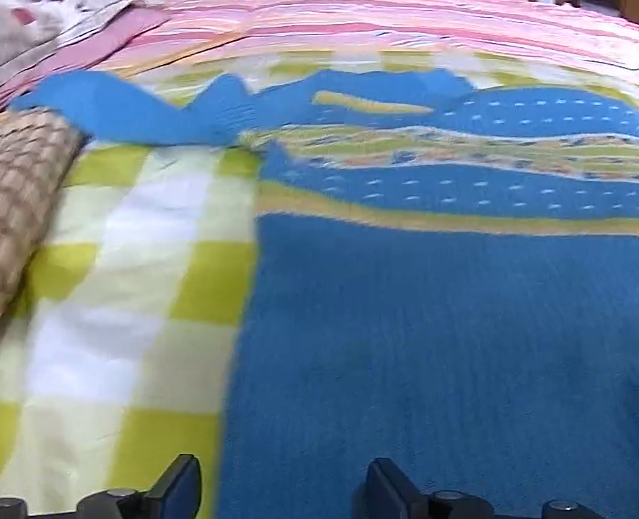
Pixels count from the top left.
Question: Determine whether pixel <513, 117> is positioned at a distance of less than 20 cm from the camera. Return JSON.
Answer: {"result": false}

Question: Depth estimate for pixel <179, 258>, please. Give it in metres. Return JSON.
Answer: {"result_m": 0.268}

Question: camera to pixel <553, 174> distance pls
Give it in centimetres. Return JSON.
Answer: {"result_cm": 32.3}

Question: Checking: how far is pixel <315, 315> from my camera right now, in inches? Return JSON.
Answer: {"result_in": 8.9}

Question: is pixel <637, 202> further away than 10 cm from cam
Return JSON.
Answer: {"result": true}

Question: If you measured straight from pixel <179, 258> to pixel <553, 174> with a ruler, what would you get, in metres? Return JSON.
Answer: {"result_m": 0.241}

